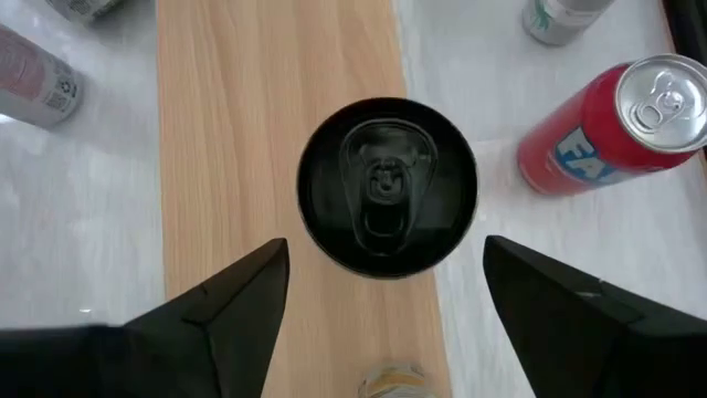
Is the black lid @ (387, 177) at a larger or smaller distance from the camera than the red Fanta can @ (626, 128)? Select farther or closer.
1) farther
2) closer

2) closer

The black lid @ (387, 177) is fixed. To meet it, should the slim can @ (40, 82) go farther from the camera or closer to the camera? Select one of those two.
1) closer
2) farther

1) closer

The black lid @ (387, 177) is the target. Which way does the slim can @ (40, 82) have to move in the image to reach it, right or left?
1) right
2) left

1) right

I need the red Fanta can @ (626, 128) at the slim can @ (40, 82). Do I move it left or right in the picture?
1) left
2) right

1) left

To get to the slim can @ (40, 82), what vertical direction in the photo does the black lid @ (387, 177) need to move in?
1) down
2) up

2) up

